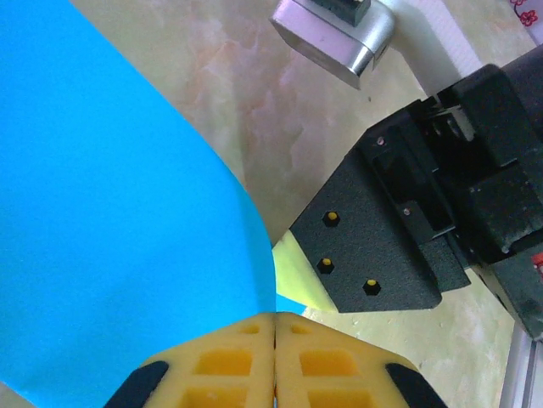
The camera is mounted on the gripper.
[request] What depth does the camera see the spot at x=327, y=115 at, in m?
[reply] 0.203
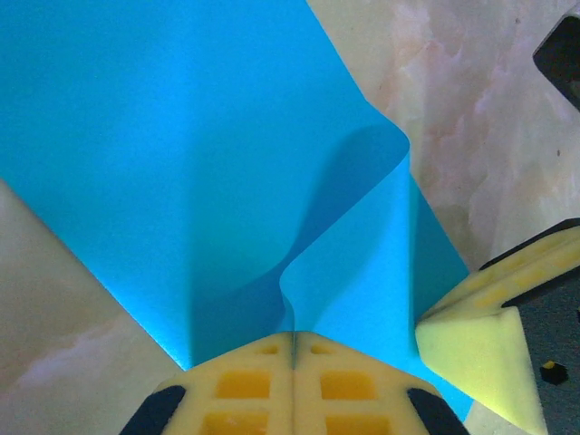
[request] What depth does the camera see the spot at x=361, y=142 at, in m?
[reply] 0.120
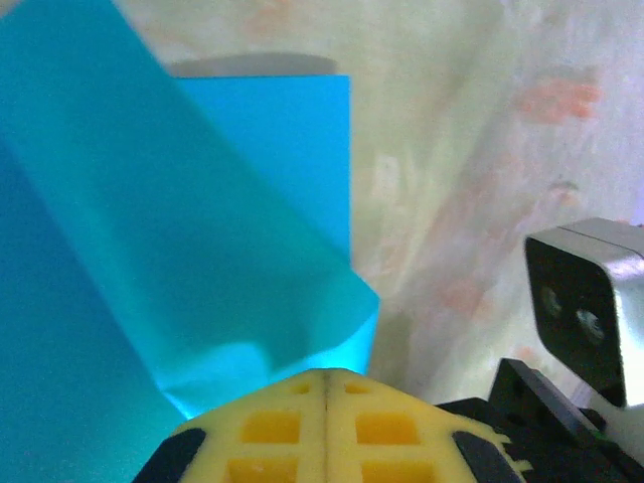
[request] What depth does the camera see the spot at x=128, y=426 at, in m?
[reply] 0.071
